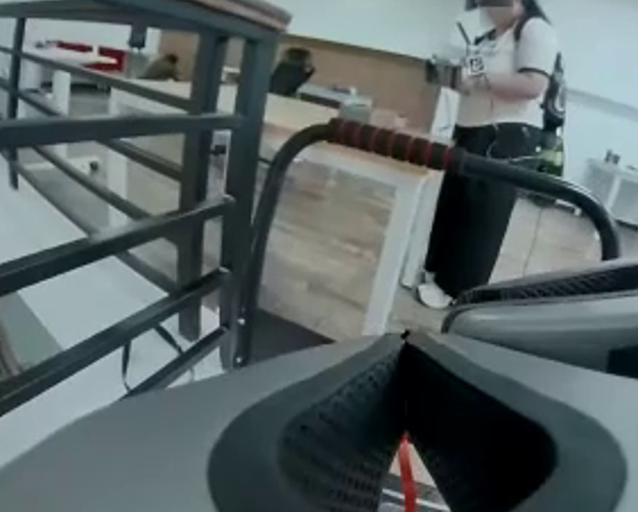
Need depth of the spot at (580, 168) from the camera. I need it in meters. Answer: 3.2
distance from the spot at (326, 1) to the spot at (277, 218)? I need it in meters. Answer: 3.5
which is nearer, the spot at (227, 352) or the spot at (369, 96) Answer: spot at (227, 352)
Looking at this photo, what's the depth of the spot at (222, 254)? I need it in meters. Answer: 0.8
Checking: how far is the spot at (111, 268) from the spot at (222, 254)? I need it in meters. Answer: 0.7
